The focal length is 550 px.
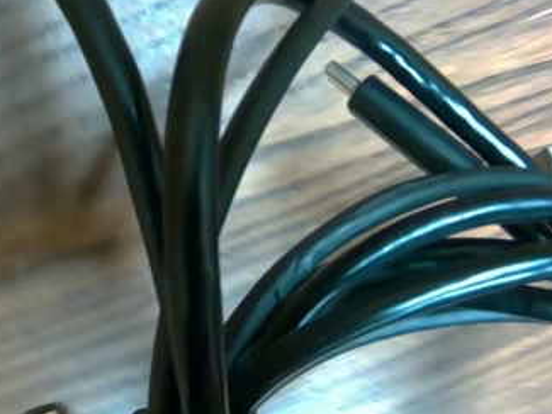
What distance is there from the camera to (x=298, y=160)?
13.9cm

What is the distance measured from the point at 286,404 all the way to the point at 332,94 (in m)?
0.08

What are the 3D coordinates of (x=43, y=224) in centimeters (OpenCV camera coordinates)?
(-5.4, 0.4, 12.2)

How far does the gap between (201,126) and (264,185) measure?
0.06 metres

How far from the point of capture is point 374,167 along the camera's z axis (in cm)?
14.6

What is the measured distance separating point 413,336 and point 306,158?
0.06 metres

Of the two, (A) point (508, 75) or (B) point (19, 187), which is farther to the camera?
(A) point (508, 75)

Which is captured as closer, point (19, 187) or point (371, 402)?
point (19, 187)

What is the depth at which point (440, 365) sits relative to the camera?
15.9cm

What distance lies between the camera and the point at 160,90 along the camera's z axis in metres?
0.13

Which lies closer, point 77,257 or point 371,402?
point 77,257

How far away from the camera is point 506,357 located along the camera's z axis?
0.544ft

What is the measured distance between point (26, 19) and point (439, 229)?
0.318ft

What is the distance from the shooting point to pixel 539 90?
157mm

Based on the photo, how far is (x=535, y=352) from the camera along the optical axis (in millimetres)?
169

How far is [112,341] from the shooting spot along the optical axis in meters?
0.13

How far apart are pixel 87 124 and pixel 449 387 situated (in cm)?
12.2

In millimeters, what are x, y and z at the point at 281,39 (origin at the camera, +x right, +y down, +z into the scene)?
(1, -38, 128)

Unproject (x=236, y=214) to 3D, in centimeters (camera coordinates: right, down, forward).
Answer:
(-1.0, 0.2, 13.6)

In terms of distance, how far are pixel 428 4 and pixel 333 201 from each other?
0.05m

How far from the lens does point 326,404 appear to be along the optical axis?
150 mm
